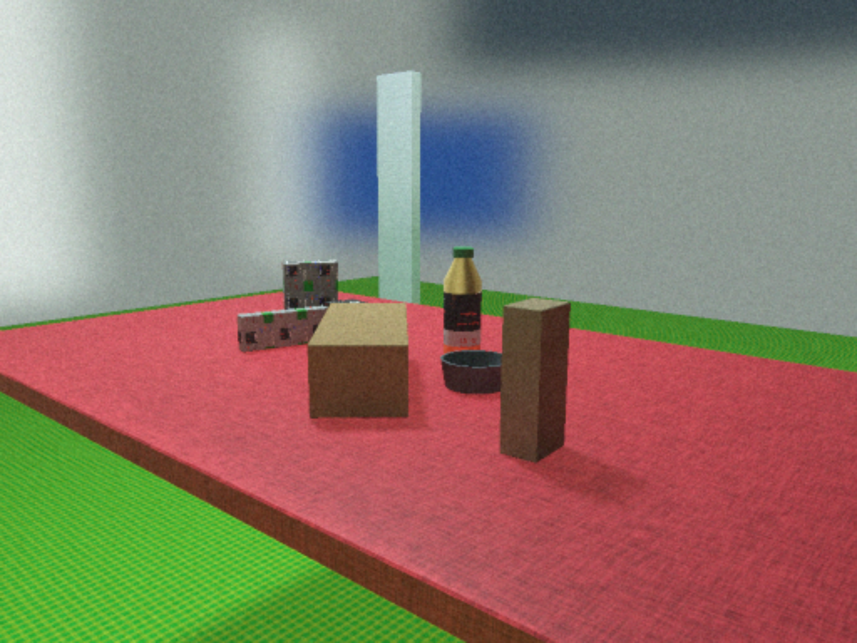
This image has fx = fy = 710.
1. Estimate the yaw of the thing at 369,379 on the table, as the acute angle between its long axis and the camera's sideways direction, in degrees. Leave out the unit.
88
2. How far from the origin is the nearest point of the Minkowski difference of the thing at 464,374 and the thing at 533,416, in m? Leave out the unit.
0.138
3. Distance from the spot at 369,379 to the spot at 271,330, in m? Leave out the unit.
0.353
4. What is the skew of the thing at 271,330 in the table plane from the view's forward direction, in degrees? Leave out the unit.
56
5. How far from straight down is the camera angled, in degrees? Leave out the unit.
79
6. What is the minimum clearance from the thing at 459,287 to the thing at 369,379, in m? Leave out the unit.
0.059
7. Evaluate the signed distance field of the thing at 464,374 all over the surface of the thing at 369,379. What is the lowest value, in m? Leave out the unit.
0.040
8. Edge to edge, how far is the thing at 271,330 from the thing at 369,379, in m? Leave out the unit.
0.100
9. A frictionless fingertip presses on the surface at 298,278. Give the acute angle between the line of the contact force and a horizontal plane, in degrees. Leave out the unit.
0
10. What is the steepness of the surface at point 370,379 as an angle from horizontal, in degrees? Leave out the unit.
90
